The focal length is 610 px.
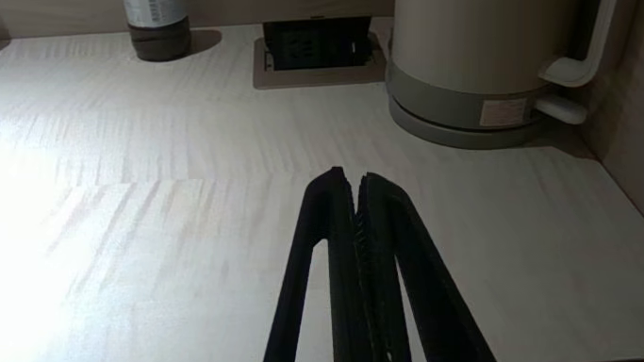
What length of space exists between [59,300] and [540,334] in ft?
0.95

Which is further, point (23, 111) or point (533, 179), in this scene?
point (23, 111)

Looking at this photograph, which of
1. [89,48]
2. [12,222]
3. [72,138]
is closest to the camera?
[12,222]

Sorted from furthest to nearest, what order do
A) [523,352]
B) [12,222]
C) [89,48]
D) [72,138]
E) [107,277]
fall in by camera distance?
1. [89,48]
2. [72,138]
3. [12,222]
4. [107,277]
5. [523,352]

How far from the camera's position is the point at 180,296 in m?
0.37

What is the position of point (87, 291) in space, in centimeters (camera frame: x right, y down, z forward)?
(-14.8, 7.0, 37.9)

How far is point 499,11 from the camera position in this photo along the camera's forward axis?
0.44 metres

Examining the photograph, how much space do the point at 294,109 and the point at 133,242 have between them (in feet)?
0.69

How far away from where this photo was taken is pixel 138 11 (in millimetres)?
632

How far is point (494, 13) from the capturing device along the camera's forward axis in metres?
0.44

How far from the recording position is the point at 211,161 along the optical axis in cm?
49.8

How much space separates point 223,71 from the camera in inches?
25.08

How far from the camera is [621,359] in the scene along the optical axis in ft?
1.09

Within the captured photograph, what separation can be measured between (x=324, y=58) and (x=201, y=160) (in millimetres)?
202

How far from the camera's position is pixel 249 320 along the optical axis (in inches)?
14.09

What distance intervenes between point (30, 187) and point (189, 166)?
0.12m

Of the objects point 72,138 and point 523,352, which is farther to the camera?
point 72,138

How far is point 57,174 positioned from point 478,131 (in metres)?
0.34

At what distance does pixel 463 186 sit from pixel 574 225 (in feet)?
0.27

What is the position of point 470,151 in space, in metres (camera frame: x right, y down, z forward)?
(0.120, -0.023, 0.498)

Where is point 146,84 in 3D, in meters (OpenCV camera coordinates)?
(-0.176, -0.096, 0.618)

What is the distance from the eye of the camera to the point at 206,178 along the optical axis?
0.48m

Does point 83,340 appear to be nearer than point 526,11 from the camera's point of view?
Yes
